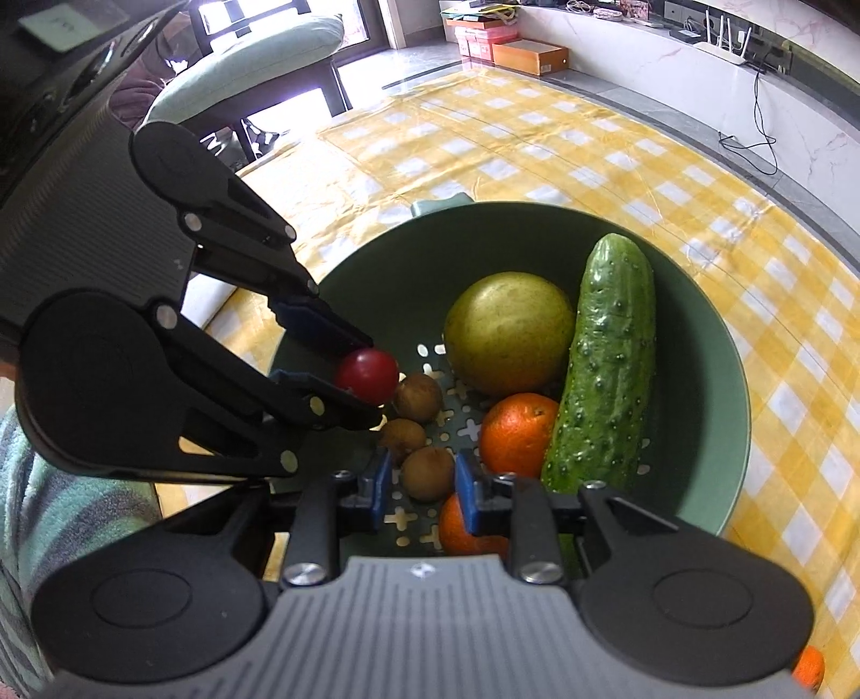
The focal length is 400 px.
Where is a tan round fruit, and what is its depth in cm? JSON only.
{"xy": [428, 469], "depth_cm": 18.7}
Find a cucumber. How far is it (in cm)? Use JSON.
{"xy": [610, 370], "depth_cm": 14.5}
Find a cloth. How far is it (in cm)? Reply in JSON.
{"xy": [108, 511], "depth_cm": 16.5}
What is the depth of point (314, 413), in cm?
13.5
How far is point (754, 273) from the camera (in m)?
0.235
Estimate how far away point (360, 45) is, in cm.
198.5
